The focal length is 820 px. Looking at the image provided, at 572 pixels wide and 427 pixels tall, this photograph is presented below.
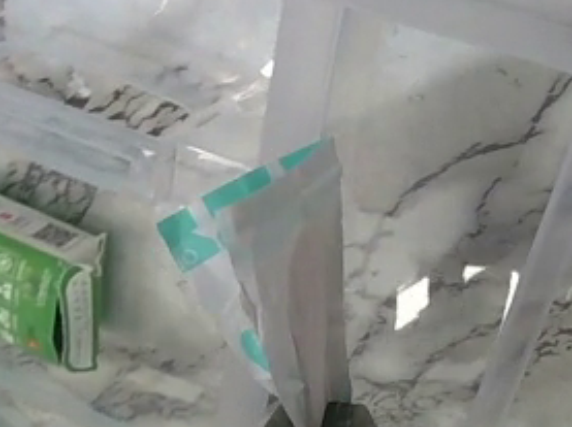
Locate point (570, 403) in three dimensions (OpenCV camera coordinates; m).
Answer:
(0.064, 0.042, 0.173)

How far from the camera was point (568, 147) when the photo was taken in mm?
155

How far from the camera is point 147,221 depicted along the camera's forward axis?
0.678 ft

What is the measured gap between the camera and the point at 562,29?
0.149 metres

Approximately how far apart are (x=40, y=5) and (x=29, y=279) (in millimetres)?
63

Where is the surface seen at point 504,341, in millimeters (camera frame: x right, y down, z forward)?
(49, 28, 175)

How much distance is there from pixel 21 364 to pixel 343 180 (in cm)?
12.6

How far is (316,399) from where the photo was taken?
0.141 m

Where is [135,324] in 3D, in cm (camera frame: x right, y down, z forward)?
(-4.0, 3.0, 22.1)

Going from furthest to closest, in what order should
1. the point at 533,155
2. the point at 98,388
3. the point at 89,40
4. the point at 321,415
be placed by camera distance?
the point at 98,388
the point at 89,40
the point at 533,155
the point at 321,415

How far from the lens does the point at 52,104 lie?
0.206 m

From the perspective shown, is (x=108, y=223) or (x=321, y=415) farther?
(x=108, y=223)

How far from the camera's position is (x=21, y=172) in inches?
8.61

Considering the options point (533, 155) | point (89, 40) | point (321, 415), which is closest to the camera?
point (321, 415)

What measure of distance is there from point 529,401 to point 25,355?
0.489 ft

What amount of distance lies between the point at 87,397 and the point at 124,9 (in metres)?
0.114

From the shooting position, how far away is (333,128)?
0.176 metres

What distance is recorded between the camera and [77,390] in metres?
0.241

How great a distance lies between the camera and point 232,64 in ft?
0.594

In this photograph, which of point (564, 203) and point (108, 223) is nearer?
point (564, 203)

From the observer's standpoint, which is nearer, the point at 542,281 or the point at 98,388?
the point at 542,281

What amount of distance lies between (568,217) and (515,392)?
44 millimetres

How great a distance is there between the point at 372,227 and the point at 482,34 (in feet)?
0.156
